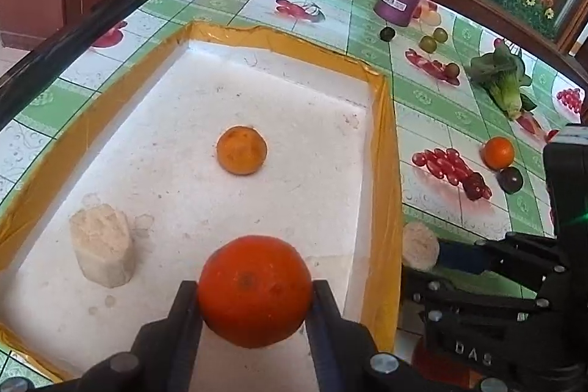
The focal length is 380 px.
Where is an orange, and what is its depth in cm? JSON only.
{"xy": [255, 291], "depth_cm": 10.1}
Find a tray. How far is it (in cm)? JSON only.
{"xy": [388, 165], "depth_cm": 23.5}
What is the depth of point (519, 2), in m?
1.03
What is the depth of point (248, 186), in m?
0.25
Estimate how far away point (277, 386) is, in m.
0.17
